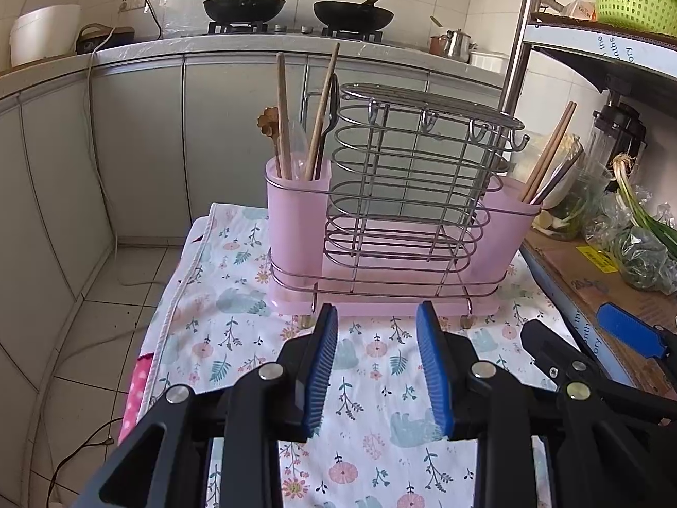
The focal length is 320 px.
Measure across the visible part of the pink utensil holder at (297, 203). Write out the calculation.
Real span ≈ 5.3 cm
Opposite edges: (268, 223), (326, 223)
Span in pixels = 326 − 268 = 58 px
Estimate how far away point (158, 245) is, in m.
1.03
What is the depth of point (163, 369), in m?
0.23
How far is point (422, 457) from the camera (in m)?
0.22
